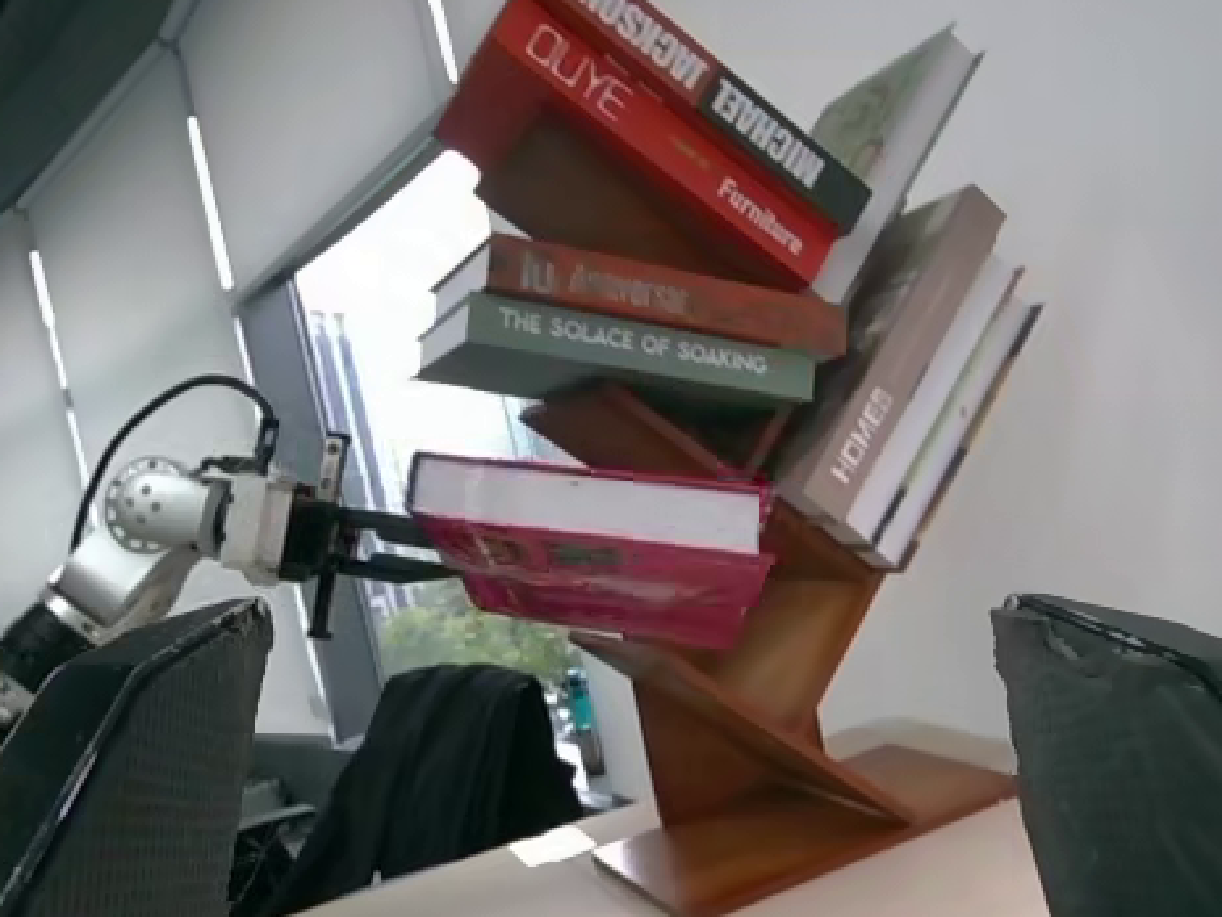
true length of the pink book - 17.7 cm.
